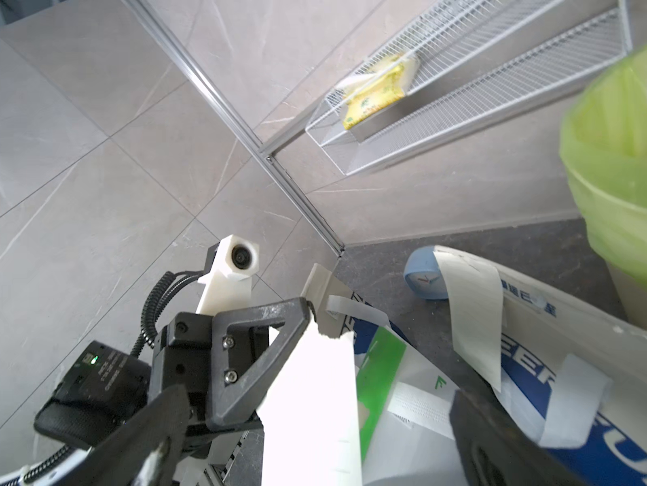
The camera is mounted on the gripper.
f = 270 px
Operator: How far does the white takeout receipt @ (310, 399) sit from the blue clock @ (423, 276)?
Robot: Roughly 0.473 metres
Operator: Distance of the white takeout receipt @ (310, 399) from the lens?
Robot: Roughly 0.136 metres
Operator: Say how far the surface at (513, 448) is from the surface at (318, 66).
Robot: Roughly 0.652 metres
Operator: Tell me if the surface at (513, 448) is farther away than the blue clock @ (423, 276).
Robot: No
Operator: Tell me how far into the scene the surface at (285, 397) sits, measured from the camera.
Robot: Roughly 0.144 metres
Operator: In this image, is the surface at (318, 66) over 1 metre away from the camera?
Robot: No
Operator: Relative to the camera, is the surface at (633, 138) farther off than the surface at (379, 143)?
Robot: No
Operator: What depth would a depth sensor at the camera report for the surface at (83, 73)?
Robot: Roughly 0.629 metres
